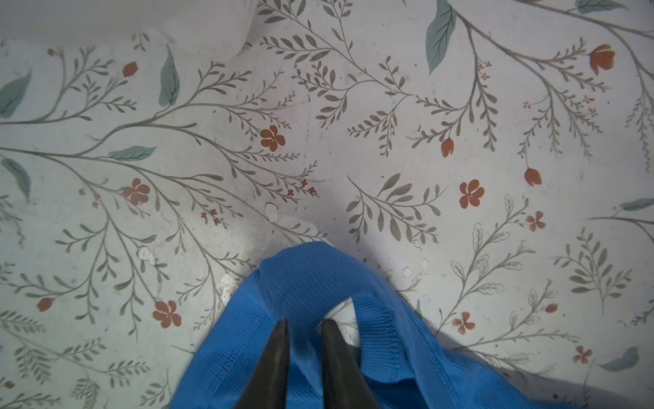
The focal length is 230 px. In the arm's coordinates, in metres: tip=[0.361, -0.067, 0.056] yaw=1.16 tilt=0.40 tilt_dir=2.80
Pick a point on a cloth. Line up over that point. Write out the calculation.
Cloth: at (419, 375)
Where the gripper would land: (307, 335)
Gap right in the image ~ 0.060 m
Gap up in the image ~ -0.038 m
Image right, in the arm's axes = (cos(yaw), sin(yaw)) = (cos(1.16), sin(1.16)) = (0.399, 0.917)
Image up, in the arm's axes = (-sin(yaw), cos(yaw)) = (-0.917, 0.399)
Move = gap right * image right + gap up * image up = 0.060 * (0.399, 0.917) + (-0.038) * (-0.917, 0.399) = (0.059, 0.040) m
New position = tip + move = (0.361, -0.067) + (0.059, 0.040) = (0.420, -0.027) m
Distance to move = sqrt(0.059**2 + 0.040**2) = 0.071 m
Already lined up (within 0.02 m)? 0.071 >= 0.02, so no
